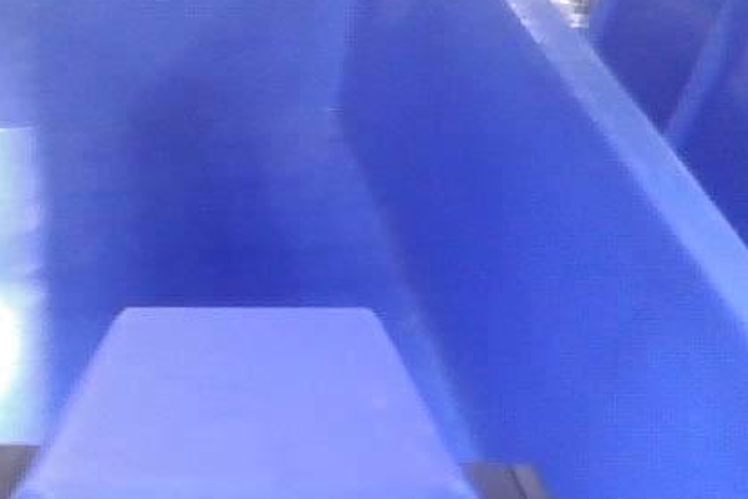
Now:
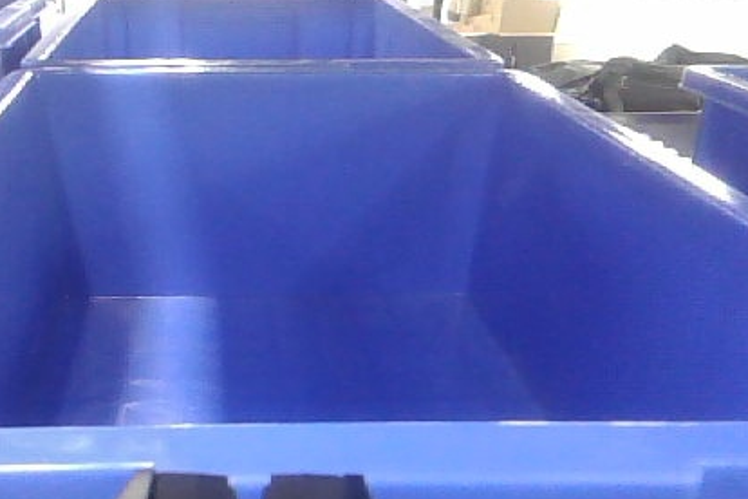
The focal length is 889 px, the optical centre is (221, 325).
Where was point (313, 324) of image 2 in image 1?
[155, 170]
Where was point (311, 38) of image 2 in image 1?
out of view
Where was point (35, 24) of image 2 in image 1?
out of view
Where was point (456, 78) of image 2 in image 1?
out of view
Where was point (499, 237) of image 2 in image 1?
[376, 60]
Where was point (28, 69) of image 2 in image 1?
out of view
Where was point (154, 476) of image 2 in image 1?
on the gripper
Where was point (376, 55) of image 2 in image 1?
out of view
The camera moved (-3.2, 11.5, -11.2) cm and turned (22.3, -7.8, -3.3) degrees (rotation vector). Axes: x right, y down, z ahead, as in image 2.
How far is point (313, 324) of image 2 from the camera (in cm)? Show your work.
Same point in image 1: (155, 170)
Lens distortion: small
Without the rotation = (155, 170) rotated by (-22.3, 7.8, 3.3) degrees = (277, 521)
Parallax in y = 521 − 324 = 197 px
Pixels from centre = 521 − 325 = 196 px
Depth = (focal length × move down − pixels from centre × move ahead) ÷ parallax = (889 × 11.5 − 196 × (-11.2)) ÷ 197 = (10223.5 − (-2195.2)) ÷ 197 = 12418.7 ÷ 197 = 63.0 cm
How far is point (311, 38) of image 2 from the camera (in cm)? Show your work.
Same point in image 1: out of view, so can't triangulate
Estimated depth ≈ 103.2 cm
